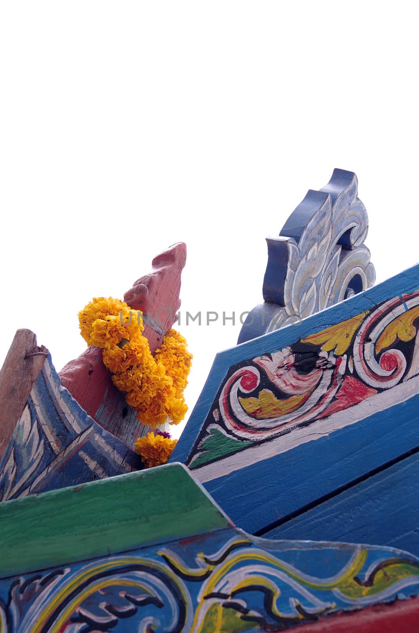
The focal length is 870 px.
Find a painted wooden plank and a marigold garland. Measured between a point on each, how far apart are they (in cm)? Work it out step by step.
Painted wooden plank: pixel (156, 326), depth: about 144.8 cm
Marigold garland: pixel (138, 360), depth: about 133.6 cm
Offset across the image: about 5.5 cm
Depth offset = 144.8 - 133.6 = 11.2 cm
Distance = sqrt(offset across the image^2 + depth offset^2) = sqrt(5.5^2 + 11.2^2) = 12.5 cm
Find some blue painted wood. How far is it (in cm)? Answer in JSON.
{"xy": [314, 258], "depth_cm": 153.1}
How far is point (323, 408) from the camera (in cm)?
106.7
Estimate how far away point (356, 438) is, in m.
1.037
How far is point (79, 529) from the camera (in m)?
0.901
